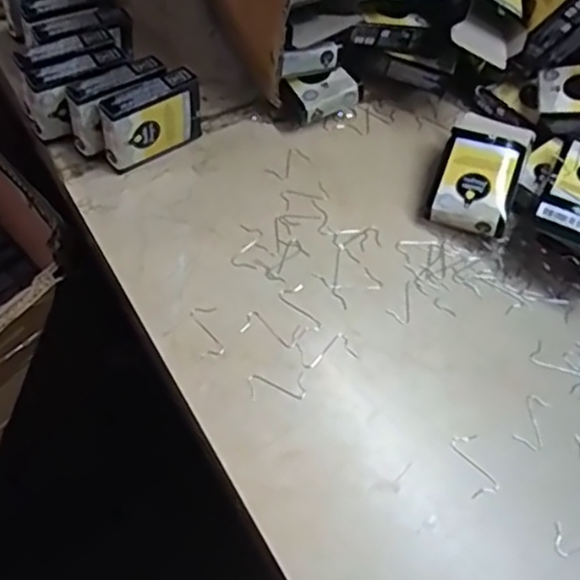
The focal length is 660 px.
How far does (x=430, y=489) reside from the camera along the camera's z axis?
39.2 centimetres

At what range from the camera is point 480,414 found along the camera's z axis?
423mm

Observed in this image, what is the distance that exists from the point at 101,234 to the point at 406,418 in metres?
0.23

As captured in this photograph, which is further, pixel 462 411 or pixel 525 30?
pixel 525 30

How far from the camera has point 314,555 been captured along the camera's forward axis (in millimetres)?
362

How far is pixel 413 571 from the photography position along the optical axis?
369mm

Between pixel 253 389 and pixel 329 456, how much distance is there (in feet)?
0.20

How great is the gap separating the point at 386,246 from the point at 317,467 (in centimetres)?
17.1

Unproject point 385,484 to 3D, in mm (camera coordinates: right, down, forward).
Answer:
(53, 110, 388)

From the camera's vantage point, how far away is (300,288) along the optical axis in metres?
0.45

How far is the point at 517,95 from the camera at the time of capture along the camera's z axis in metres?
0.55

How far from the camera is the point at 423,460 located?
400 mm

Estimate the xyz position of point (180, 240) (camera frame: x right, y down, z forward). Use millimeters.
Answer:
(-77, -35, 460)

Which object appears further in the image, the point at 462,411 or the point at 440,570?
the point at 462,411

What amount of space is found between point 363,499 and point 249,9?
1.148 feet

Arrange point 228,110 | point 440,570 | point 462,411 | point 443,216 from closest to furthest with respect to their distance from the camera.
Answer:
1. point 440,570
2. point 462,411
3. point 443,216
4. point 228,110

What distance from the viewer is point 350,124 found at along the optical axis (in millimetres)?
541

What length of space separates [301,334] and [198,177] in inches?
5.82

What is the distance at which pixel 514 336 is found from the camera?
18.02 inches

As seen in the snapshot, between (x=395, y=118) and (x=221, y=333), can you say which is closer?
(x=221, y=333)

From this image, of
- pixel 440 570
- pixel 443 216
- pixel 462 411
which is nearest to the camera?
pixel 440 570

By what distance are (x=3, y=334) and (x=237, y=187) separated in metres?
0.20

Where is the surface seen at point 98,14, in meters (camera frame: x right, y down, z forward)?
(-0.143, -0.206, 0.479)
